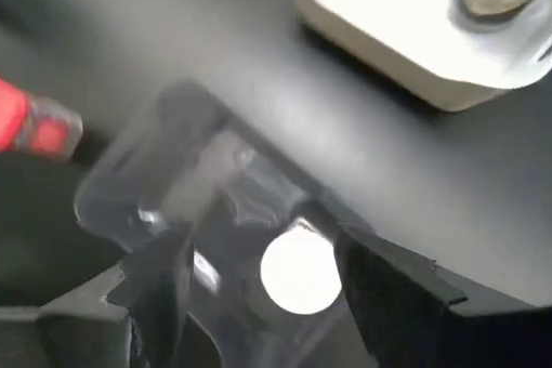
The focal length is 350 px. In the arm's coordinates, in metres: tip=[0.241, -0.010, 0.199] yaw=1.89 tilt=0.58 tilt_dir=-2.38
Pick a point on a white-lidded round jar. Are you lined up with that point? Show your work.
White-lidded round jar: pixel (300, 271)
Going straight down, the gripper lands at: (294, 231)
Gap right in the picture ≈ 0.003 m
Gap up in the picture ≈ -0.020 m
Picture right, in the arm's axes = (cos(yaw), sin(yaw)) = (cos(1.89), sin(1.89)) = (-0.314, 0.949)
Picture up, in the arm's axes = (-sin(yaw), cos(yaw)) = (-0.949, -0.314)
Move = gap right * picture right + gap up * picture up = 0.003 * (-0.314, 0.949) + (-0.020) * (-0.949, -0.314) = (0.018, 0.009) m
New position = tip + move = (0.241, -0.010) + (0.018, 0.009) = (0.259, -0.001) m
Distance to move = sqrt(0.018^2 + 0.009^2) = 0.02012 m
Lined up (within 0.02 m)? 0.02012 >= 0.02, so no
